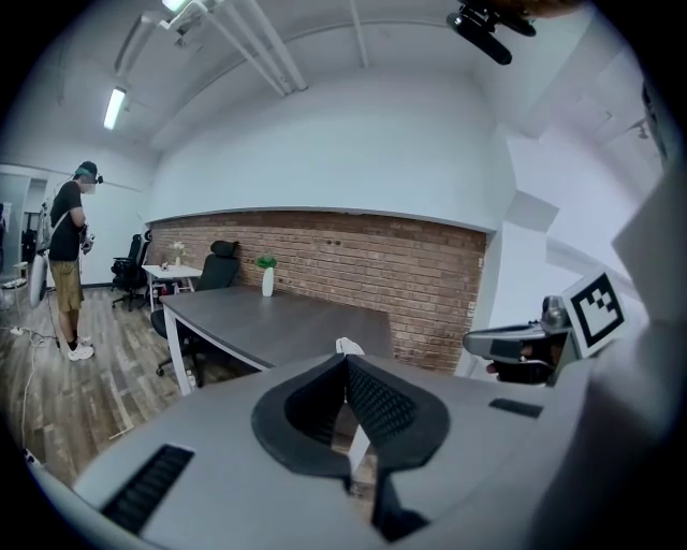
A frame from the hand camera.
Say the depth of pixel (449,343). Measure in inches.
Approx. 40.2in.
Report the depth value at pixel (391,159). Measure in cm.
Approx. 94.7cm.
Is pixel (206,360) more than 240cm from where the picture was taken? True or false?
False.
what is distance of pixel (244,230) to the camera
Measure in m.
Approx. 1.419m.
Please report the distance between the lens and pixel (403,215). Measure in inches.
Approx. 38.6in.
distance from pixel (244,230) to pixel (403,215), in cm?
Approx. 142.3cm.
